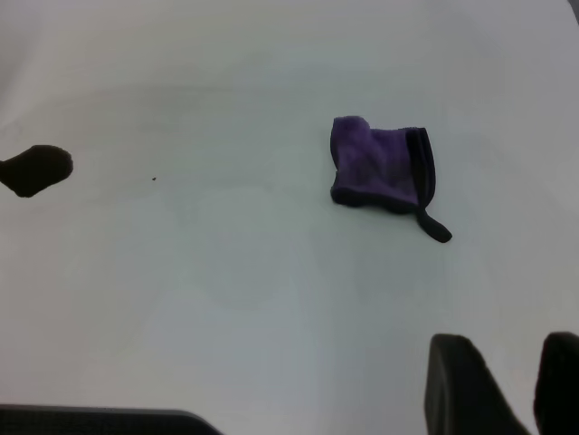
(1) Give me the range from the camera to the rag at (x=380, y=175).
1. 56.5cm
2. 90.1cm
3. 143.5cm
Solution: 1
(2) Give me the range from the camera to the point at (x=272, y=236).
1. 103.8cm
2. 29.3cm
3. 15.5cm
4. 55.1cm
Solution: 4
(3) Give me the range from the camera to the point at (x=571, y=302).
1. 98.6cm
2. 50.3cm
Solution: 2
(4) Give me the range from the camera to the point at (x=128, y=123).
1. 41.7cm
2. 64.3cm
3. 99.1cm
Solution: 2
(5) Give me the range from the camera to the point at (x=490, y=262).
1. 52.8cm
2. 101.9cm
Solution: 1
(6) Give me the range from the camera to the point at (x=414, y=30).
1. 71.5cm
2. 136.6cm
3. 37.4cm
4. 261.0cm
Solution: 1
